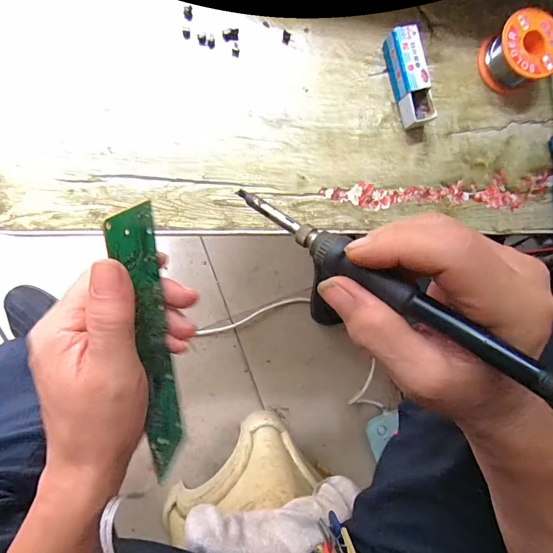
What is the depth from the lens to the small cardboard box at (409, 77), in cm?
28.5
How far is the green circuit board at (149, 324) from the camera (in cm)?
24.7
